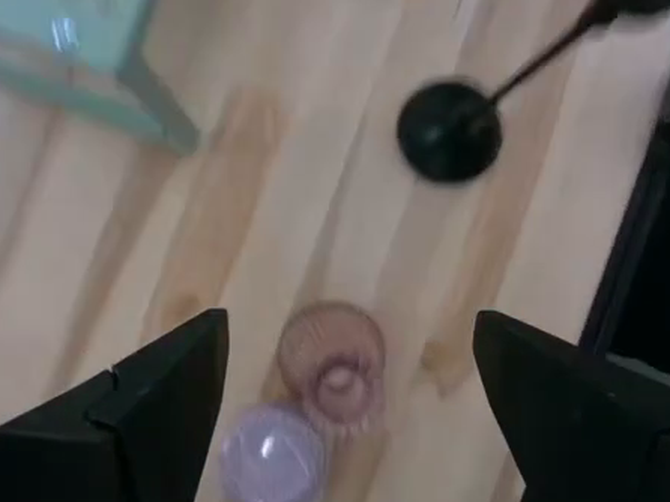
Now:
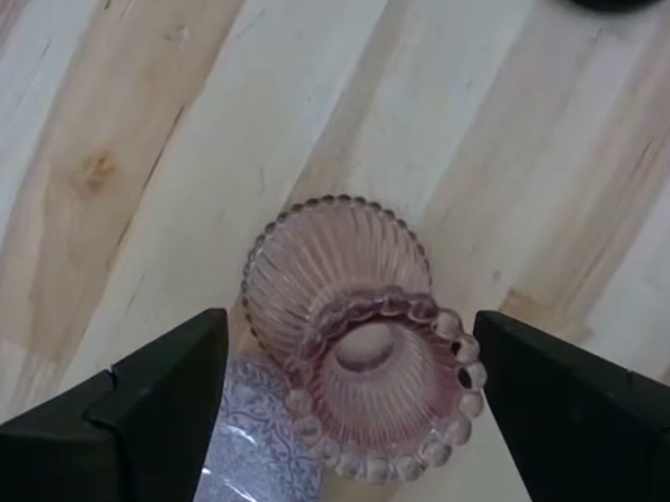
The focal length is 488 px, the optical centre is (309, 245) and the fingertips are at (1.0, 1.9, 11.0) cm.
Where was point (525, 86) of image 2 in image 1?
[415, 229]
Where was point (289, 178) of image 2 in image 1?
[290, 295]
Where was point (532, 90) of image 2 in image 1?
[420, 231]
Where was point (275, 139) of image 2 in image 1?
[281, 275]
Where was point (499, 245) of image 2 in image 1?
[416, 317]
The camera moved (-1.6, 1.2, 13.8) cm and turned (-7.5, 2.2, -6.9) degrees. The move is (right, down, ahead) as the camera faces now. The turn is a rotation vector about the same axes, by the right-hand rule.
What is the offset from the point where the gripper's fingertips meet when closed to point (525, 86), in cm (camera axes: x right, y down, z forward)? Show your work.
Match in image 1: (415, 229)
Lens distortion: small
Corrected for the turn = (415, 229) rotated by (7.5, -2.2, 6.9) degrees = (402, 177)
Shift in x = 402 − 525 = -123 px
Pixels from centre = 402 − 309 = 93 px
Depth = (focal length × move right − pixels from centre × move ahead) / shift = (488 × (-1.6) − 93 × 13.8) / (-123) = (-780.8 − 1283.4) / (-123) = -2064.2 / (-123) = 16.8 cm
Right of the camera = (x − centre x) × depth / focal length = (525 − 309) × 16.8 / 488 = 7.4 cm
Down from the camera = (y − centre y) × depth / focal length = (86 − 245) × 16.8 / 488 = -5.5 cm
From the fingertips = (right, down, depth) − fingertips = (7.4, -5.5, 16.8) − (1.0, 1.9, 11.0) = (6.4, -7.4, 5.8) cm
Would the fingertips close on that exact spot? no
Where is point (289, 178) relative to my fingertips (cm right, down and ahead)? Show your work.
Match in image 1: (290, 295)
Lens distortion: small
Corrected for the turn = (290, 295) rotated by (7.5, -2.2, 6.9) degrees = (269, 227)
Shift in y = 227 − 178 = 49 px
Pixels from centre = 227 − 245 = -18 px
Depth = (focal length × move down − pixels from centre × move ahead) / shift = (488 × 1.2 − (-18) × 13.8) / 49 = (585.6 − (-248.4)) / 49 = 834 / 49 = 17.0 cm
Right of the camera = (x − centre x) × depth / focal length = (289 − 309) × 17.0 / 488 = -0.7 cm
Down from the camera = (y − centre y) × depth / focal length = (178 − 245) × 17.0 / 488 = -2.3 cm
From the fingertips = (right, down, depth) − fingertips = (-0.7, -2.3, 17.0) − (1.0, 1.9, 11.0) = (-1.7, -4.2, 6.0) cm
Would the fingertips close on that exact spot? no
